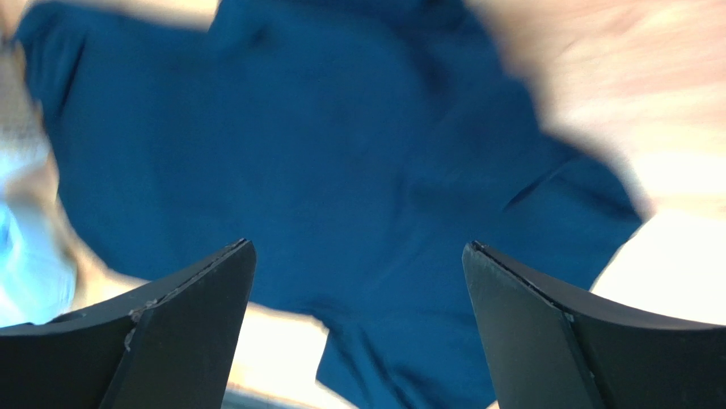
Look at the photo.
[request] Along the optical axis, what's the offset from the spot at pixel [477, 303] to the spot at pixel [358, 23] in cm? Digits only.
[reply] 15.1
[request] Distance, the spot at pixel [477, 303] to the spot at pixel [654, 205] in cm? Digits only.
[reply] 18.7
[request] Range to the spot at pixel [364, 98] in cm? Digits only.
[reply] 29.8
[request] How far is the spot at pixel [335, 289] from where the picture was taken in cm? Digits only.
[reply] 36.9
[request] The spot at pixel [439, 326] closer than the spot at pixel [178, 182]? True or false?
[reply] true
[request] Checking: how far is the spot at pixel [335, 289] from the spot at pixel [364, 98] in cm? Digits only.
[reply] 18.8
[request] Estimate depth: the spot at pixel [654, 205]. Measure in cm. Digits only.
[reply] 23.7
